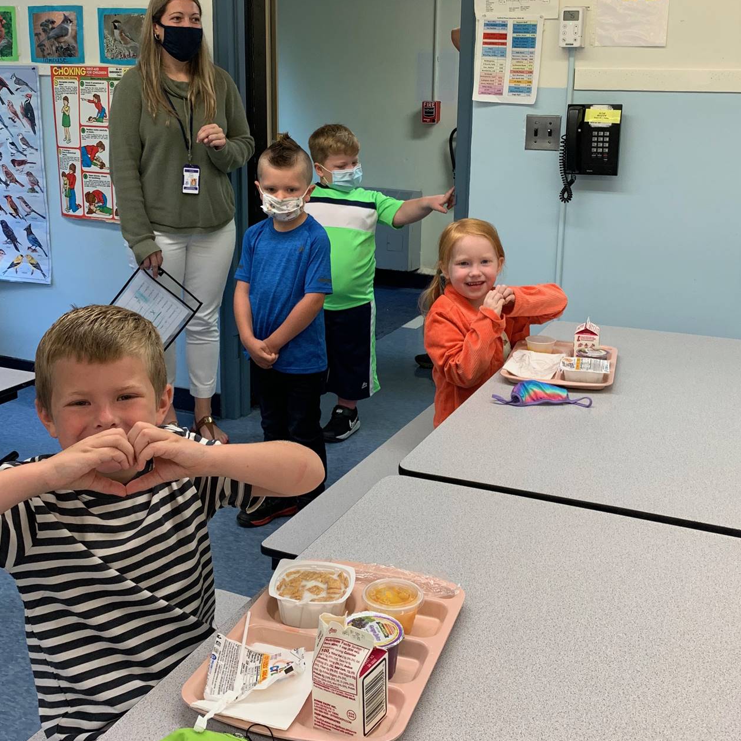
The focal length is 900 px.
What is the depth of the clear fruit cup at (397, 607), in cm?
106.4
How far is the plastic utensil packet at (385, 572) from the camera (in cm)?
112.1
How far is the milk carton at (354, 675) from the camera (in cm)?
86.5
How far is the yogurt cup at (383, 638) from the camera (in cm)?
95.9
